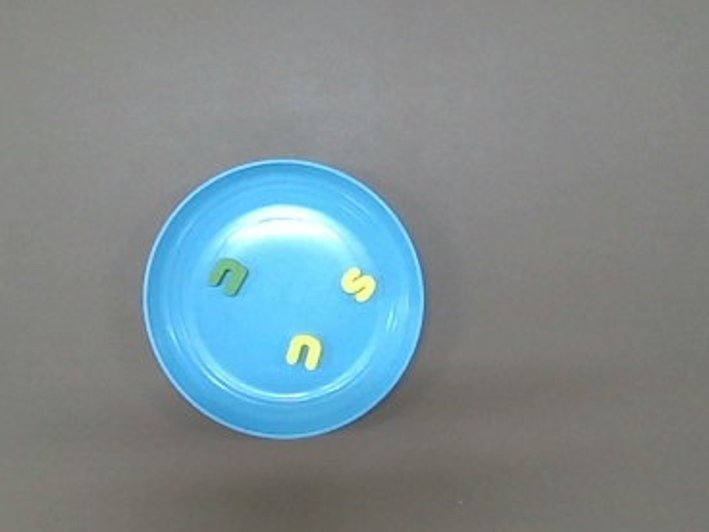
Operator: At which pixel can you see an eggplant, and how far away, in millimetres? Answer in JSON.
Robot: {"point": null, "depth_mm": null}
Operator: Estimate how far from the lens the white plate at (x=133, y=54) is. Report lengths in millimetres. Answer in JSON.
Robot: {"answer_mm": null}
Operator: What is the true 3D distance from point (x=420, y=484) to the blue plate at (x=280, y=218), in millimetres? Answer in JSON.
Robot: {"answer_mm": 225}
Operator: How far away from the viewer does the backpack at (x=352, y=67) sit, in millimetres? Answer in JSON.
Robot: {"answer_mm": null}
